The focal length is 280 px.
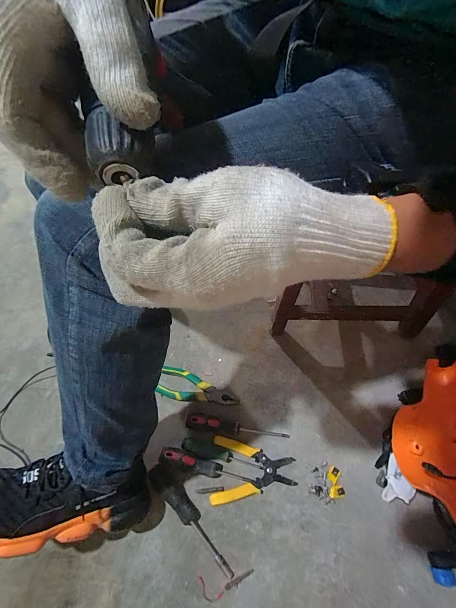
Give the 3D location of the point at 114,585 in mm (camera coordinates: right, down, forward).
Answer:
(-179, 443, 448)

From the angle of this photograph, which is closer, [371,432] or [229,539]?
[229,539]

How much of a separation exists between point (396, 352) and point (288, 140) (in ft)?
2.00

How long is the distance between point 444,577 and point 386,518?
0.10m

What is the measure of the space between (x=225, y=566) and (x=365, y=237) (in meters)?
0.56

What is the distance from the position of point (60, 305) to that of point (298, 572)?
1.817ft

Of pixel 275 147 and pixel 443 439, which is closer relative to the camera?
pixel 275 147

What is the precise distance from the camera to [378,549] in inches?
19.09

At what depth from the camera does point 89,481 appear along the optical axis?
0.38 metres

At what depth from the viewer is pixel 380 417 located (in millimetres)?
593

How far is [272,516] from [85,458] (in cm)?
33.7

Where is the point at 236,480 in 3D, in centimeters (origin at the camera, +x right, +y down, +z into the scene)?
(1.5, 32.6, 52.5)

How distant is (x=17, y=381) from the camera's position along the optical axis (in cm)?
61.5

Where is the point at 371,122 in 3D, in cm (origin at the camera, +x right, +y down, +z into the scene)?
(10.9, -13.8, 21.7)

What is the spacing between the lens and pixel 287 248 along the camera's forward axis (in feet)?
0.47

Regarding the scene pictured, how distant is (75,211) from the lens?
229 mm

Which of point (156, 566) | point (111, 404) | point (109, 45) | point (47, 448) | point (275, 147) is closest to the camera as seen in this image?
point (109, 45)

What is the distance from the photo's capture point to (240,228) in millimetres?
138

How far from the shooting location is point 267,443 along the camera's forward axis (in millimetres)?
560

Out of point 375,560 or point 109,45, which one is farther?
point 375,560

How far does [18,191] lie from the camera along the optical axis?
97.3cm

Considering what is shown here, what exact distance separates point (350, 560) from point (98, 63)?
2.279ft

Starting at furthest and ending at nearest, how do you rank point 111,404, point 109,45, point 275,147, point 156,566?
point 156,566 > point 111,404 > point 275,147 > point 109,45
